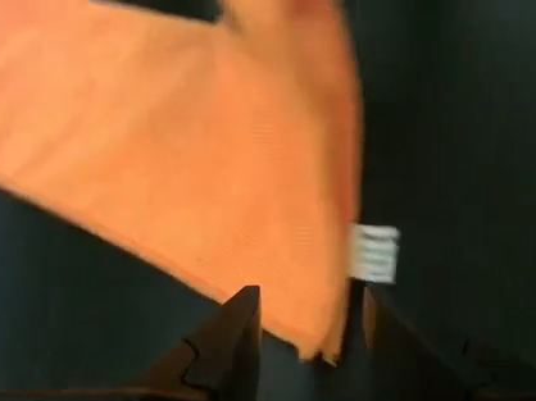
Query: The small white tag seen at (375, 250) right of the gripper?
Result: Yes.
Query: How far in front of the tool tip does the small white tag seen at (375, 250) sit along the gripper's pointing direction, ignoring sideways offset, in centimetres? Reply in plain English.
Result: The forward distance from the fingertips along the approach axis to the small white tag seen at (375, 250) is 7.9cm.
